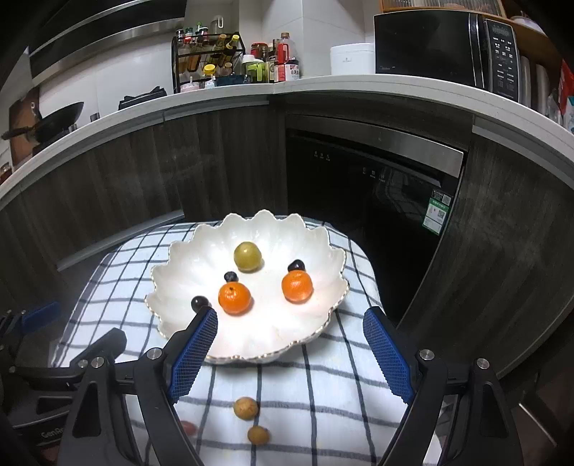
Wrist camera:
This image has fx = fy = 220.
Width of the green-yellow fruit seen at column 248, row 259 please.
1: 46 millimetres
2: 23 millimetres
1
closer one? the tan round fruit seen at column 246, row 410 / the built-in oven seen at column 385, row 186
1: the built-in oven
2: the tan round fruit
2
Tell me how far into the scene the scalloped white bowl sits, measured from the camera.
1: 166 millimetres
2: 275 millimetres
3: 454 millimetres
2
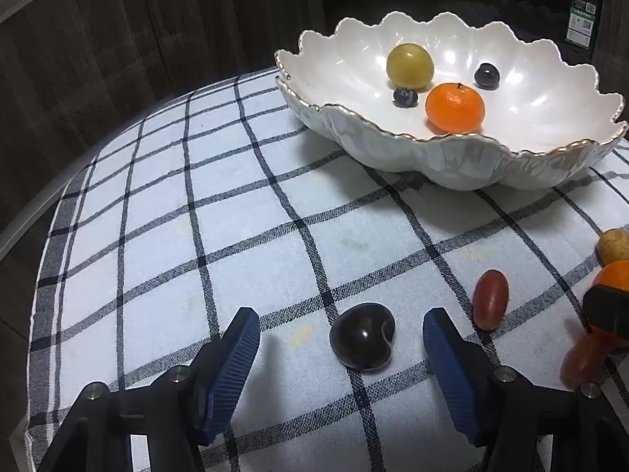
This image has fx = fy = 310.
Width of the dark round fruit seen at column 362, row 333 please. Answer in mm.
26 millimetres
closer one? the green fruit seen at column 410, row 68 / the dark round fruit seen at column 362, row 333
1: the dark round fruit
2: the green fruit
1
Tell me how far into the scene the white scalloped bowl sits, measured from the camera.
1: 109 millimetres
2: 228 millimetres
2
